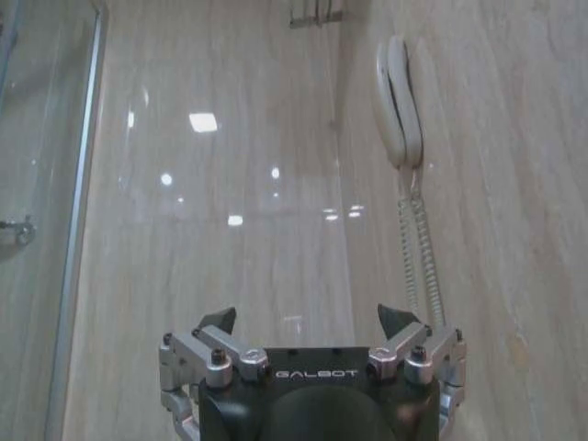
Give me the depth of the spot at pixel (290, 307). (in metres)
Roughly 0.735 metres.
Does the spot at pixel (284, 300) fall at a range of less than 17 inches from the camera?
No
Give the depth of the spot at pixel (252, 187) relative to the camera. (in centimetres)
81.0 centimetres.
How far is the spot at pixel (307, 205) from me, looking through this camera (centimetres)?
It's about 79.4 centimetres away.
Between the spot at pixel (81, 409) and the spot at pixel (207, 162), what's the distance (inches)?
roughly 21.6 inches
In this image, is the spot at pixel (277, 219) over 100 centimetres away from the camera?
No
